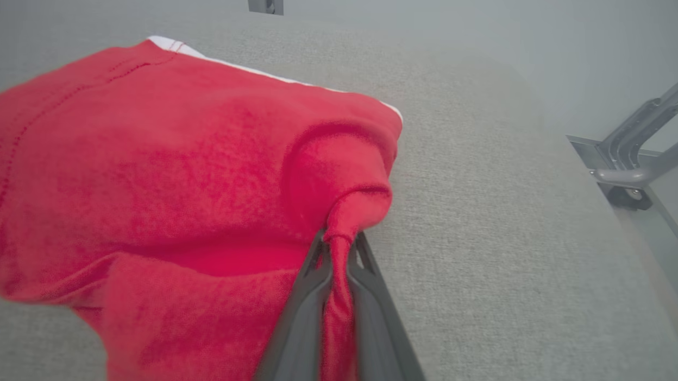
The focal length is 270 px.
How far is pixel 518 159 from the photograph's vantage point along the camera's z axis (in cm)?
20.8

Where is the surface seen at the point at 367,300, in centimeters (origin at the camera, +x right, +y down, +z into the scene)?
(0.7, 2.9, 6.8)

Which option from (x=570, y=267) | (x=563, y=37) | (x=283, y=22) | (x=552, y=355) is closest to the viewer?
(x=552, y=355)

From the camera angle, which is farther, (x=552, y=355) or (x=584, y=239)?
(x=584, y=239)

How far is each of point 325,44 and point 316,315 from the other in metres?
0.271

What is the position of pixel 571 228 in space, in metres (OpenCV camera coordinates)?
(0.153, 0.025, 0.172)

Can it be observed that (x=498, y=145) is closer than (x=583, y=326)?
No

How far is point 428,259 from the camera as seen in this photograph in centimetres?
14.1

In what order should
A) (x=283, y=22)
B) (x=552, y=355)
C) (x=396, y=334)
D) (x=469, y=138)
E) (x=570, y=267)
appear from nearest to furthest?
1. (x=396, y=334)
2. (x=552, y=355)
3. (x=570, y=267)
4. (x=469, y=138)
5. (x=283, y=22)

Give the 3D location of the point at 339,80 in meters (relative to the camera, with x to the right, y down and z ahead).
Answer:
(0.000, -0.092, 0.232)

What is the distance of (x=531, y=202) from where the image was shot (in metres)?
0.181

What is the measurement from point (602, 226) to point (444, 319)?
148 millimetres

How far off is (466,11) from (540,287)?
23.70 inches

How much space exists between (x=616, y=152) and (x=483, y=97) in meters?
0.836

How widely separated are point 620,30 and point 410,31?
1.434 feet

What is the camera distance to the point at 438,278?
135mm

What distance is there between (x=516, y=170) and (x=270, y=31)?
258 millimetres

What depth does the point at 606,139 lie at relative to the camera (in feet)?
2.511

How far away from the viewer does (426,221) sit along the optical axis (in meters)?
0.155

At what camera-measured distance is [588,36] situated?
0.570 meters

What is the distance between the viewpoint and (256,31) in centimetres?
27.2

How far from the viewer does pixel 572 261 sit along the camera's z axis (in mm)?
156

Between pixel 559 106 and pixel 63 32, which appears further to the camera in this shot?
pixel 559 106
